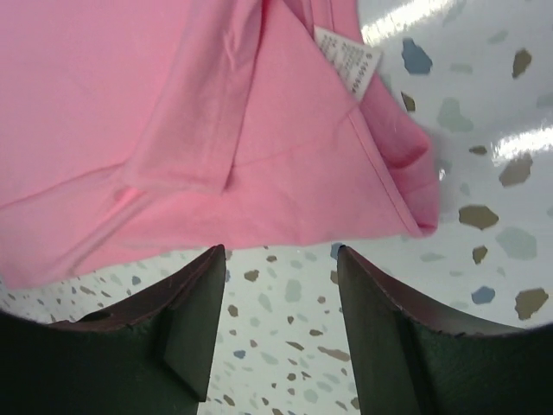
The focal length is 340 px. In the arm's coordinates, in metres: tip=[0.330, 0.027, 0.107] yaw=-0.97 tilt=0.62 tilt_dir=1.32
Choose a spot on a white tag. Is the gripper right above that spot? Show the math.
White tag: pixel (354, 60)
Going straight down, the gripper lands at: (343, 186)
Offset right in the picture ≈ 0.002 m
Offset up in the picture ≈ 0.077 m
Picture right, in the arm's axes = (cos(yaw), sin(yaw)) = (cos(-0.97), sin(-0.97)) = (0.565, -0.825)
Picture up, in the arm's axes = (-sin(yaw), cos(yaw)) = (0.825, 0.565)
Move = offset right × picture right + offset up × picture up = 0.002 × (0.565, -0.825) + 0.077 × (0.825, 0.565) = (0.065, 0.042) m
New position = tip + move = (0.330, 0.027) + (0.065, 0.042) = (0.395, 0.069) m
Distance to move = √(0.065² + 0.042²) = 0.077 m
Lined up (within 0.02 m)? 0.077 ≥ 0.02, so no
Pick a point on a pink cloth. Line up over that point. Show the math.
Pink cloth: pixel (168, 124)
Going straight down, the gripper lands at: (343, 186)
Offset right in the picture ≈ -0.117 m
Offset up in the picture ≈ 0.036 m
Picture right, in the arm's axes = (cos(yaw), sin(yaw)) = (cos(-0.97), sin(-0.97)) = (0.565, -0.825)
Picture up, in the arm's axes = (-sin(yaw), cos(yaw)) = (0.825, 0.565)
Move = offset right × picture right + offset up × picture up = -0.117 × (0.565, -0.825) + 0.036 × (0.825, 0.565) = (-0.036, 0.117) m
New position = tip + move = (0.330, 0.027) + (-0.036, 0.117) = (0.294, 0.144) m
Distance to move = √((-0.036)² + 0.117²) = 0.122 m
Lined up before moving (within 0.02 m)? 0.122 ≥ 0.02, so no
